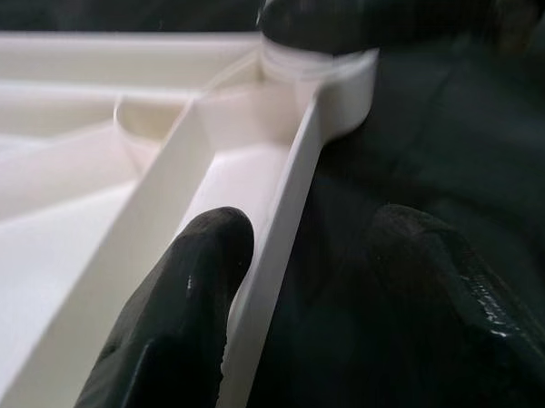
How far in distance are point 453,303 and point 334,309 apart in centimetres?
6.2

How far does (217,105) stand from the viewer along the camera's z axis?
0.173m

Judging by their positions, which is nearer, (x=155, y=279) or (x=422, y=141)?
(x=155, y=279)

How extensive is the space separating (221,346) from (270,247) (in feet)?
0.159

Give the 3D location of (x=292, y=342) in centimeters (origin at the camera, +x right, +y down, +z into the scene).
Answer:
(0.6, 4.3, 11.4)

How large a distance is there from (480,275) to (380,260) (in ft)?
0.092

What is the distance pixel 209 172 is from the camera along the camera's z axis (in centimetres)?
17.9

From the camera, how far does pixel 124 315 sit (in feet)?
0.207

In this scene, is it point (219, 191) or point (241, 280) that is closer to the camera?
point (241, 280)

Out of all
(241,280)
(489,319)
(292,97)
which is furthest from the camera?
(292,97)

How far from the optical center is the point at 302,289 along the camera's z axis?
0.126 metres

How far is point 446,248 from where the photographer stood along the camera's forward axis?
0.069 m

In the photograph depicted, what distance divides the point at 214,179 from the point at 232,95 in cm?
4.0

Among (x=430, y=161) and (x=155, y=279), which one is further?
(x=430, y=161)

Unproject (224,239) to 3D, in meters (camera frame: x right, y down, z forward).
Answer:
(-0.011, 0.008, 0.082)

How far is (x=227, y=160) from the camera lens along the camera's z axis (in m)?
0.183

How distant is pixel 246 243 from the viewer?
0.095 meters

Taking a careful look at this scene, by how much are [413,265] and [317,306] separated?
5.4 cm

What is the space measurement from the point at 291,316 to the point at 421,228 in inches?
2.30

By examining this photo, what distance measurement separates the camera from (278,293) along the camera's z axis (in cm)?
12.4

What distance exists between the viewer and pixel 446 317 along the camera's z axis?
6.1 cm

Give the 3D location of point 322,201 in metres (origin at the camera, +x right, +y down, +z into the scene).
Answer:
(0.021, -0.001, 0.155)

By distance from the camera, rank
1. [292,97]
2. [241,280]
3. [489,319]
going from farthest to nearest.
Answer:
[292,97] > [241,280] > [489,319]
